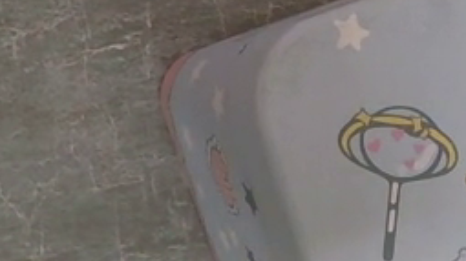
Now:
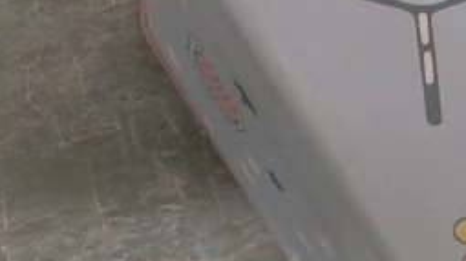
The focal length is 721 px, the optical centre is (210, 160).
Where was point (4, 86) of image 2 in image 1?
[52, 138]
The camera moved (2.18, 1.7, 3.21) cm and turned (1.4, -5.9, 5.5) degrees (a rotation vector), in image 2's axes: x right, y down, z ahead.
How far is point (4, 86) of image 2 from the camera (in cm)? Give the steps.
Match in image 1: (52, 138)
Lens distortion: small
With the camera's turn undone = (52, 138) rotated by (-1.4, 5.9, -5.5) degrees = (128, 167)
Disparity in x = 128 - 4 = 124 px
Pixels from centre = 128 - 210 = -82 px
Depth = (focal length * move right - pixels from centre * move ahead) / disparity = (721 * 2.18 - (-82) * 3.21) / 124 = (1571.78 - (-263.22)) / 124 = 1835 / 124 = 14.8 cm
